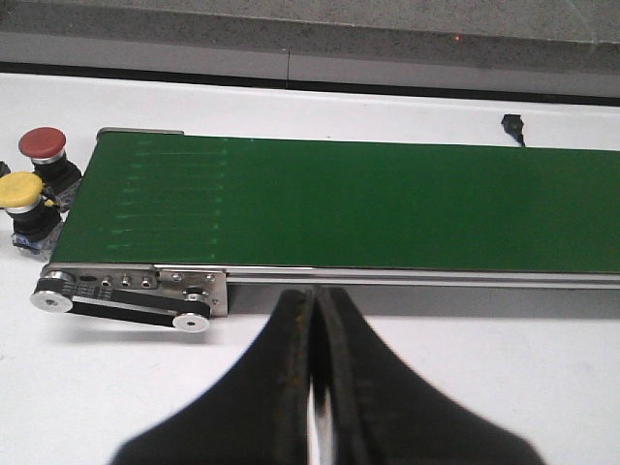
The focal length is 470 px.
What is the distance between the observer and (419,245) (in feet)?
1.269

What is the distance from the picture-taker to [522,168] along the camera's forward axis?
460mm

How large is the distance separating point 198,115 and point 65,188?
0.607ft

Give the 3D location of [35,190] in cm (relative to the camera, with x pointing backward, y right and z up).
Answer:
(-38.6, -22.2, 1.7)

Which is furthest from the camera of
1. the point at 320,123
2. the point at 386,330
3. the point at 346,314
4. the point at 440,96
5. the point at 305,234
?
the point at 440,96

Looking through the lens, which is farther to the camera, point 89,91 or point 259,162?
point 89,91

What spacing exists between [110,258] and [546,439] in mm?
355

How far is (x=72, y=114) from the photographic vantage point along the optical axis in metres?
0.562

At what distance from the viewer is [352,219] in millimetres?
400

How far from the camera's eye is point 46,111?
562mm

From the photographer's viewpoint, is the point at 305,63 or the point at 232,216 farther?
the point at 305,63

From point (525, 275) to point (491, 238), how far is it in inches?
1.53

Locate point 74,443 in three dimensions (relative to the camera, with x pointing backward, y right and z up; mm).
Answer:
(-334, -165, -162)

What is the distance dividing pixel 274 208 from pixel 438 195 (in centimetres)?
14.8

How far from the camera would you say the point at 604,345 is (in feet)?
1.379

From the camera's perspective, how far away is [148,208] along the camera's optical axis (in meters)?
0.389

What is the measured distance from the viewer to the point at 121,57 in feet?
1.980

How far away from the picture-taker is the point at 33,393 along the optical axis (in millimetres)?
353

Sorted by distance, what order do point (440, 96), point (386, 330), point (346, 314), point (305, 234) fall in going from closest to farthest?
point (346, 314)
point (305, 234)
point (386, 330)
point (440, 96)

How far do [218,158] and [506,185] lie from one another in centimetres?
26.7

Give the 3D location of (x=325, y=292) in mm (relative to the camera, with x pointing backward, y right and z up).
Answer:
(-115, 4, -20)

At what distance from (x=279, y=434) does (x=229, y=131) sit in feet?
1.738

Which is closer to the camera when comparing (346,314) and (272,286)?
(346,314)
